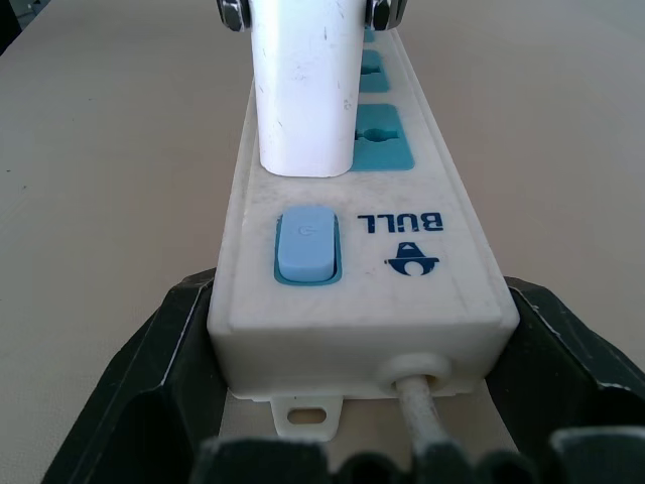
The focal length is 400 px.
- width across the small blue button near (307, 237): 1.0 cm
